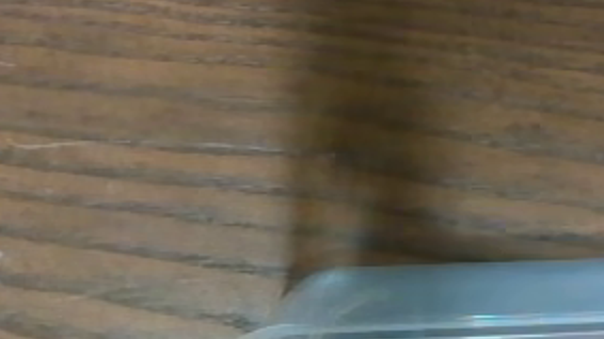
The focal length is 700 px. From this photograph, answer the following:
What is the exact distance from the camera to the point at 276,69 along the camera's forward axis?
0.605 ft

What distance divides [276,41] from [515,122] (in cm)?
6.6

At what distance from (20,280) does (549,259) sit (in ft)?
0.46

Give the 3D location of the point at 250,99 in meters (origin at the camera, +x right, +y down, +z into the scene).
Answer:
(-0.013, -0.018, 0.186)

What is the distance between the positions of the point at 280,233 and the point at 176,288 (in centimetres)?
3.2

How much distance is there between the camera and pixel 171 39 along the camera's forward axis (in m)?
0.19

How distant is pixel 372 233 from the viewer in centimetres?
18.4

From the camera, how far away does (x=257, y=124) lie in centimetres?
18.6

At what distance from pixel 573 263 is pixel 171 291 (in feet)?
0.35

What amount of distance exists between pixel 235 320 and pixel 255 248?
20mm

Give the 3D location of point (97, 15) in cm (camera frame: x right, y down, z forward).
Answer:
(-5.2, -4.0, 18.9)

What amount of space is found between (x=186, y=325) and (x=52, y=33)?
8.4 cm

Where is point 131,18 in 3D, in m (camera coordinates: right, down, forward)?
(-0.043, -0.039, 0.188)

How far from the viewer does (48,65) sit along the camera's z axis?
0.628 feet

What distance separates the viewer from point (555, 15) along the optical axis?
17.5cm

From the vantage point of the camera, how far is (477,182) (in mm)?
180

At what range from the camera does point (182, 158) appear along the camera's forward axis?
0.19 metres

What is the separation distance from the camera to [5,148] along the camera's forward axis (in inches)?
7.65
